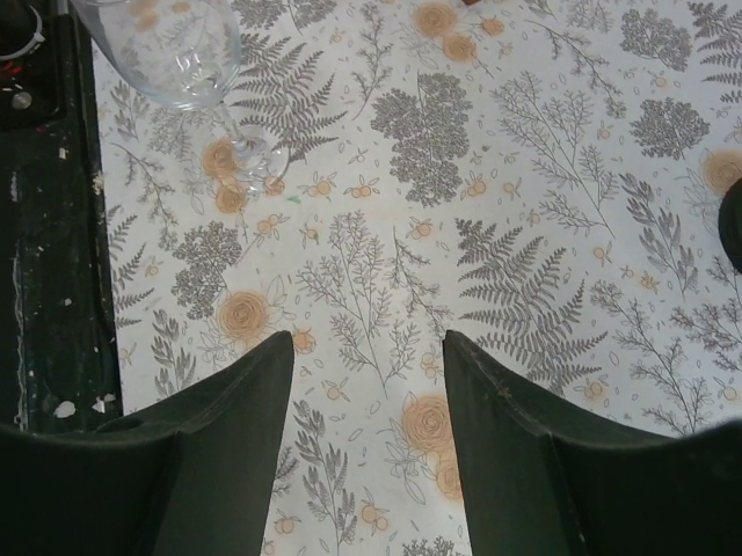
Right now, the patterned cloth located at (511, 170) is 11.3 in from the gripper tips.
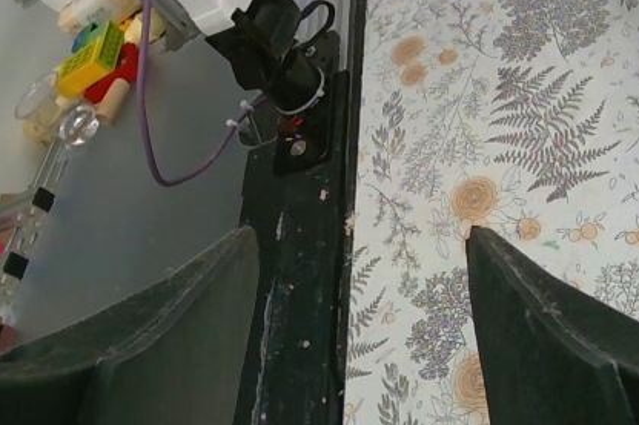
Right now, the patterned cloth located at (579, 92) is 15.5 in from the gripper tips.
